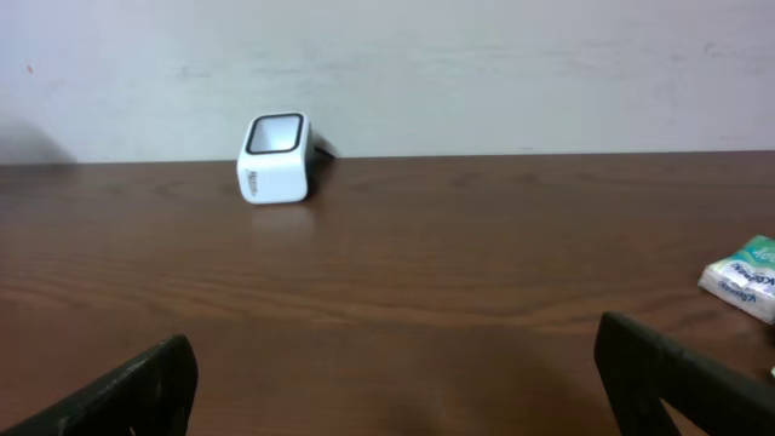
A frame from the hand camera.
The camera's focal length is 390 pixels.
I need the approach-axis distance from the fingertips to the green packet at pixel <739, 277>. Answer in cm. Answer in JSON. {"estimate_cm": 18.4}
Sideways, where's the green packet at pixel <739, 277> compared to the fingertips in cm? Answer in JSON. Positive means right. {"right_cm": 27.3}
